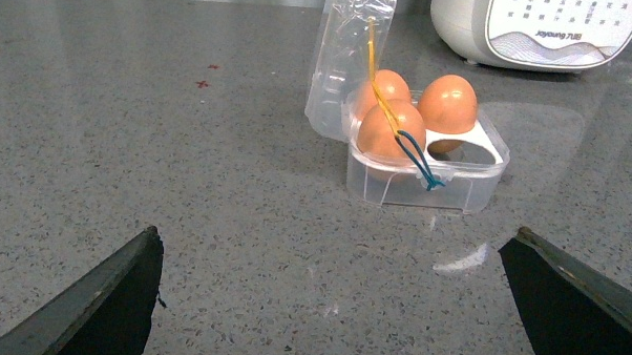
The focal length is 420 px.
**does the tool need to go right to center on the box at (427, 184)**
yep

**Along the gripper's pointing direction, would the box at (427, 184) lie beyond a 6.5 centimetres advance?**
yep

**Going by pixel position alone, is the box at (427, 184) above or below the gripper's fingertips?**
above

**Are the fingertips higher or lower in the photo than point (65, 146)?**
lower

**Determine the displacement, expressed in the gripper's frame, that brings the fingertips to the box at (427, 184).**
right by 7.0 centimetres, down by 7.1 centimetres, forward by 13.0 centimetres

